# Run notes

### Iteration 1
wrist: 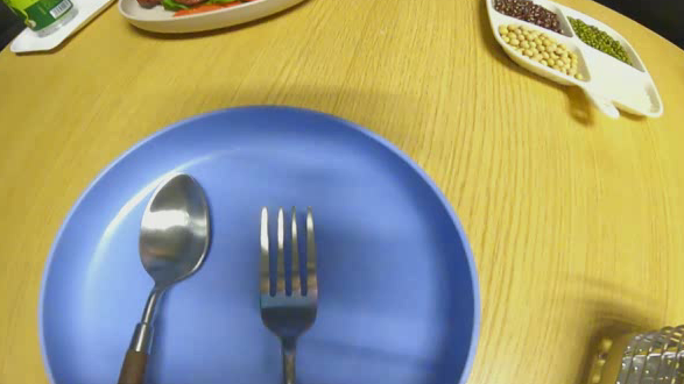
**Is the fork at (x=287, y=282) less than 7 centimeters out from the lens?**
Nope


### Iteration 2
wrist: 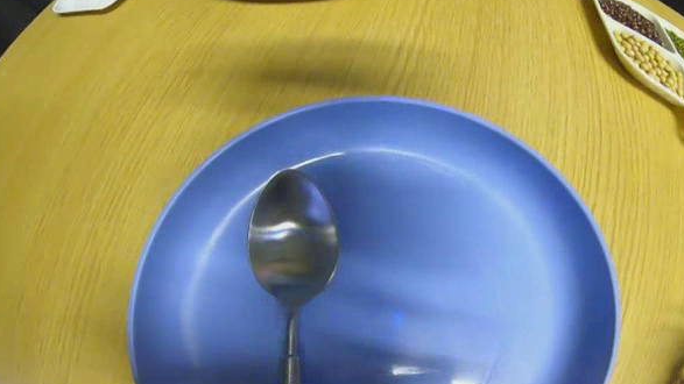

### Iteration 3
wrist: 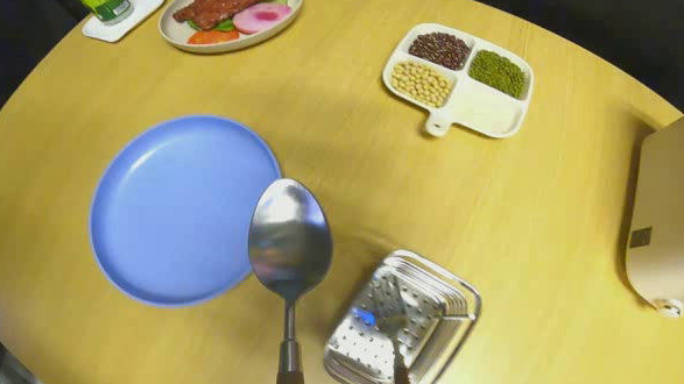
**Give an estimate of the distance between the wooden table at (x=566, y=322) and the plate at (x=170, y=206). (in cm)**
39.7 centimeters

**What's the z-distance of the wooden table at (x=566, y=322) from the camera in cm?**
29.0 centimeters

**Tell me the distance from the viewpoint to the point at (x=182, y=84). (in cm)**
42.0 centimeters

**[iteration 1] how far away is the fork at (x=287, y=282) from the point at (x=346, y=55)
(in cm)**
17.9 centimeters

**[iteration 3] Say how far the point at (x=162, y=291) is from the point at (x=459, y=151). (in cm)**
31.9 centimeters


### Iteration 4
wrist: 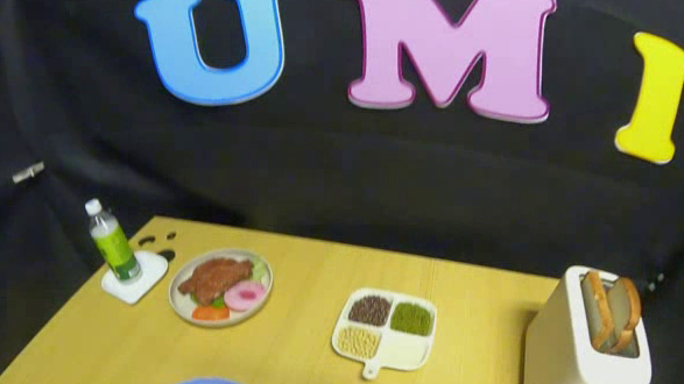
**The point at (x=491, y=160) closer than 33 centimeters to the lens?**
Nope

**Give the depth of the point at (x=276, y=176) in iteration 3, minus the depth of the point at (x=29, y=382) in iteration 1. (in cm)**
20.6 centimeters

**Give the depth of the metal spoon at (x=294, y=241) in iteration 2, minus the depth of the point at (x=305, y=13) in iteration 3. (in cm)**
-32.2 centimeters

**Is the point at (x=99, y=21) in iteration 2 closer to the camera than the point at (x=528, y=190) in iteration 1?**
Nope

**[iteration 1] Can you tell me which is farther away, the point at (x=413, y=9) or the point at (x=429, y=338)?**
The point at (x=413, y=9)

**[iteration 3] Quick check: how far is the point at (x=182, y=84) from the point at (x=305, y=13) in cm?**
19.9 centimeters

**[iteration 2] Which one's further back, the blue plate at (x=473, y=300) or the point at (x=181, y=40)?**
The point at (x=181, y=40)

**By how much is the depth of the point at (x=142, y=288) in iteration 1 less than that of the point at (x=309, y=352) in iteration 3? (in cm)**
12.9 centimeters

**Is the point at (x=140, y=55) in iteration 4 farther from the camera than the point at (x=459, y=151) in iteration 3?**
Yep

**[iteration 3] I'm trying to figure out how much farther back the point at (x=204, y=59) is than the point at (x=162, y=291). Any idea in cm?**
13.4 centimeters

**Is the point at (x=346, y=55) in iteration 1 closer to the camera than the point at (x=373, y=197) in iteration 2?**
Nope

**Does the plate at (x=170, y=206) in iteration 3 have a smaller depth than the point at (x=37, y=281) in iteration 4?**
Yep

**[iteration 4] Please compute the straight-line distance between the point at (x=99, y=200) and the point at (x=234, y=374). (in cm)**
75.6 centimeters

